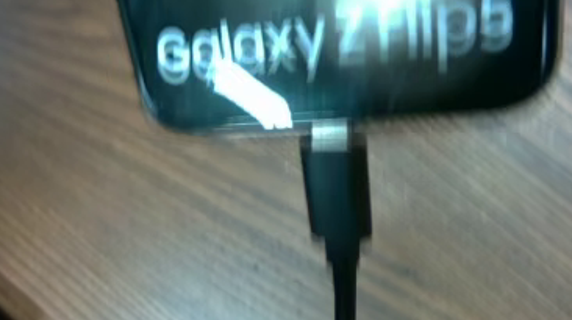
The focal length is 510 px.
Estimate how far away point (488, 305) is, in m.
0.276
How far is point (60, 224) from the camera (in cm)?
33.3
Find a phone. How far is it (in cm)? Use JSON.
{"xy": [297, 28], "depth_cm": 7.7}
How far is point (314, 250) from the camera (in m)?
0.295
